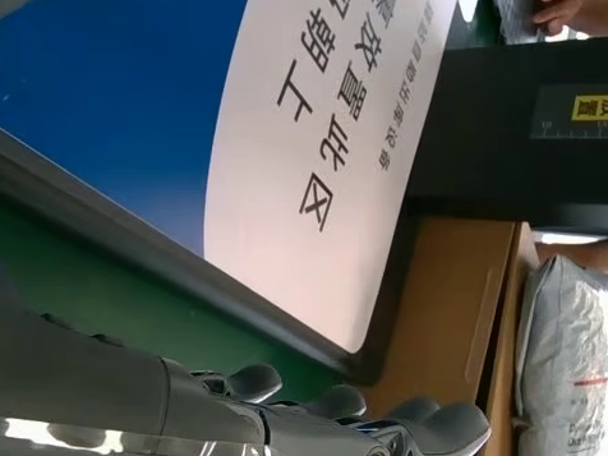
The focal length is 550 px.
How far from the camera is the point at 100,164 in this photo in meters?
0.22

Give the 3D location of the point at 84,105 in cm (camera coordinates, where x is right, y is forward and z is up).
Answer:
(-8.2, 21.6, 4.6)

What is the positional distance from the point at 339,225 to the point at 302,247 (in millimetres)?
45

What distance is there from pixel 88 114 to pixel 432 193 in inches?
11.99

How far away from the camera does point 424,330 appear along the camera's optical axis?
449 mm

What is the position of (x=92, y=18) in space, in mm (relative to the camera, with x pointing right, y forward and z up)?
(-79, 217, 79)

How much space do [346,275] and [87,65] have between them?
22.5 cm

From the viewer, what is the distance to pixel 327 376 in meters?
0.44

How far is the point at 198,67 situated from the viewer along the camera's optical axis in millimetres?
261

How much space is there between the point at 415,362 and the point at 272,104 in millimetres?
246

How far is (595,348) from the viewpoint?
44.3cm

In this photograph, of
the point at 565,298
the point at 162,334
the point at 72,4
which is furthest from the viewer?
the point at 565,298

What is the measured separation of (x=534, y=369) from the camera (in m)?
0.43

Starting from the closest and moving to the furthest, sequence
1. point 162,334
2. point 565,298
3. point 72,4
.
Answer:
point 72,4 → point 162,334 → point 565,298

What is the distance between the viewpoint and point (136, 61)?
234 millimetres

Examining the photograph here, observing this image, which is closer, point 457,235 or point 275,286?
point 275,286

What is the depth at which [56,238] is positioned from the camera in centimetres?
23.7

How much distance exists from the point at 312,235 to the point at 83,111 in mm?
168

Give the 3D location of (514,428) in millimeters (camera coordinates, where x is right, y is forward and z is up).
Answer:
(178, 444, -170)

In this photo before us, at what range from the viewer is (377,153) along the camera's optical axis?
416mm

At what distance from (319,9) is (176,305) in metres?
0.20

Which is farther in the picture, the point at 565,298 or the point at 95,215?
the point at 565,298
